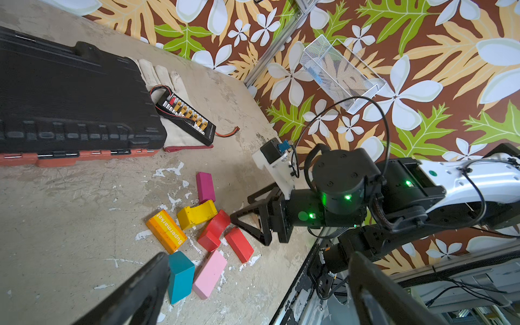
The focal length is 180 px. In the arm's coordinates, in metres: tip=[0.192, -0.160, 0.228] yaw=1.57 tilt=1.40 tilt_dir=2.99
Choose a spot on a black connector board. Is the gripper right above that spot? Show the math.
Black connector board: at (185, 115)
Where the gripper would land: below the picture
Gap right in the picture ≈ -0.062 m
Gap up in the picture ≈ 0.343 m
Picture right, in the arm's axes = (cos(yaw), sin(yaw)) = (cos(1.57), sin(1.57)) = (0.001, 1.000)
Picture up, in the arm's axes = (-sin(yaw), cos(yaw)) = (-1.000, 0.001)
Move = gap right × picture right + gap up × picture up = -0.062 × (0.001, 1.000) + 0.343 × (-1.000, 0.001) = (-0.343, -0.062) m
New position = tip + move = (0.192, -0.160) + (-0.343, -0.062) = (-0.151, -0.222) m
Distance to move = √((-0.343)² + (-0.062)²) = 0.349 m
Lined up (within 0.02 m)? 0.349 ≥ 0.02, so no
